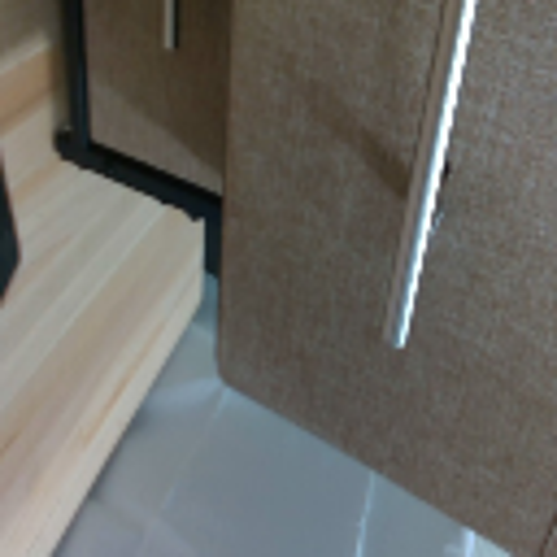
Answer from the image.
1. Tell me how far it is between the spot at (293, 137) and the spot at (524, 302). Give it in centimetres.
Approximately 11.2 centimetres
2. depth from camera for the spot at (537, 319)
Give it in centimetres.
Approximately 22.7 centimetres
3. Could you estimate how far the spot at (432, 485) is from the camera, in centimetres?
Approximately 27.6 centimetres
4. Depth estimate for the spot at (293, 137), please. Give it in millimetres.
Approximately 242 millimetres
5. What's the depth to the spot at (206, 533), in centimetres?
Approximately 59.3 centimetres
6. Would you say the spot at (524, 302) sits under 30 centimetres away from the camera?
Yes
